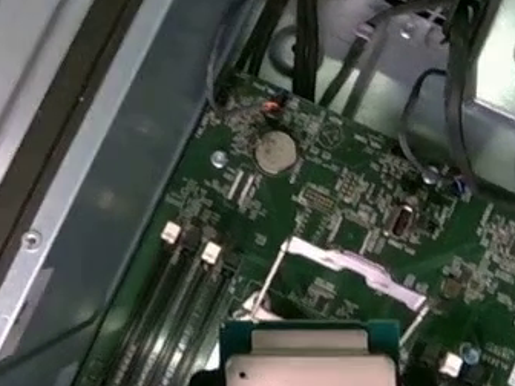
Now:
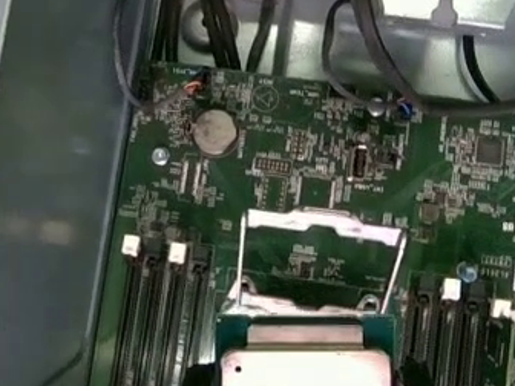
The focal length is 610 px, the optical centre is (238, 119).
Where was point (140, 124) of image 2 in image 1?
[208, 124]
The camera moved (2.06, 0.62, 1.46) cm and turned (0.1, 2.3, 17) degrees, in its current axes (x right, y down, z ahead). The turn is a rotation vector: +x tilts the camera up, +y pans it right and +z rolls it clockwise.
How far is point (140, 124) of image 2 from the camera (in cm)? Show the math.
In image 1: (208, 124)
Lens distortion: small
Corrected for the turn = (208, 124) rotated by (-0.1, -2.3, -17) degrees = (187, 137)
Parallax in x = 187 - 140 = 47 px
Pixels from centre = 187 - 238 = -51 px
Depth = (focal length * move right - pixels from centre * move ahead) / parallax = (610 * 2.06 - (-51) * 1.46) / 47 = (1256.6 - (-74.46)) / 47 = 1331.06 / 47 = 28.3 cm
